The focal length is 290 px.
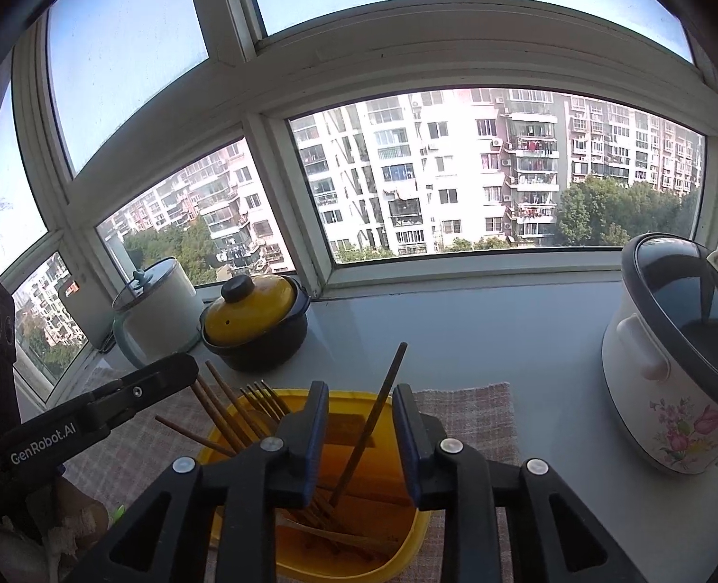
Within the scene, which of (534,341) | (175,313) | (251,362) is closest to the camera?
(534,341)

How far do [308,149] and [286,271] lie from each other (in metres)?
0.25

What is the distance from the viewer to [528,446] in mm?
224

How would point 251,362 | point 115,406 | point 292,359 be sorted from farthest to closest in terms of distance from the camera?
1. point 292,359
2. point 251,362
3. point 115,406

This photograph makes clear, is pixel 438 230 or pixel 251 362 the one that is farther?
pixel 438 230

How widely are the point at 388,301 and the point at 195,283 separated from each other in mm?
496

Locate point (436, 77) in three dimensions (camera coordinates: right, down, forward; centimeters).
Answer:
(9.8, -27.6, 29.0)

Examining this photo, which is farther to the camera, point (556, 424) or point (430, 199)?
point (430, 199)

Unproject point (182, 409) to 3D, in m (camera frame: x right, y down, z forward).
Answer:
(-0.275, 0.177, 0.365)

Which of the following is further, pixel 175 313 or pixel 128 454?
pixel 175 313

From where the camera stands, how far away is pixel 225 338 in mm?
352

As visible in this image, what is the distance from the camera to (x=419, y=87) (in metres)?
0.32

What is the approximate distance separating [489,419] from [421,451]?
23.4 cm

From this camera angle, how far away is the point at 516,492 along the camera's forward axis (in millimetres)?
58

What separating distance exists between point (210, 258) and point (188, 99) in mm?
361

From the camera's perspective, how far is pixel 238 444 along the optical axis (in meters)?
0.15

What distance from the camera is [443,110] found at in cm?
34.9

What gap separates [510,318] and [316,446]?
1.227ft

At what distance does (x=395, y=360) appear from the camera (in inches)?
6.13

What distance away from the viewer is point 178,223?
54.6 centimetres

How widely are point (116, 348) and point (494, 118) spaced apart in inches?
38.68

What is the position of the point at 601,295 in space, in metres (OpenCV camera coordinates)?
(0.398, -0.003, 0.356)

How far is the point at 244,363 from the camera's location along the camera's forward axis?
0.37 m
